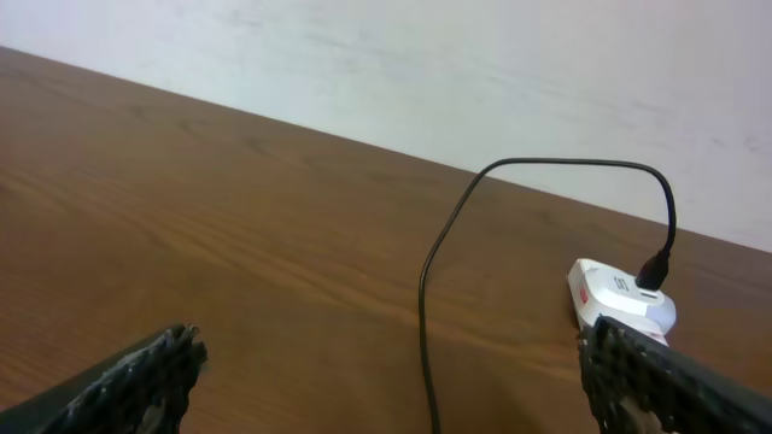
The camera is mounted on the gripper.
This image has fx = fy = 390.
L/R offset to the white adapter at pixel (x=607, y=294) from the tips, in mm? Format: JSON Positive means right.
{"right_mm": 178}
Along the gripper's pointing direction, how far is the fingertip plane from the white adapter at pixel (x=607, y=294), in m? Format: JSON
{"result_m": 0.186}
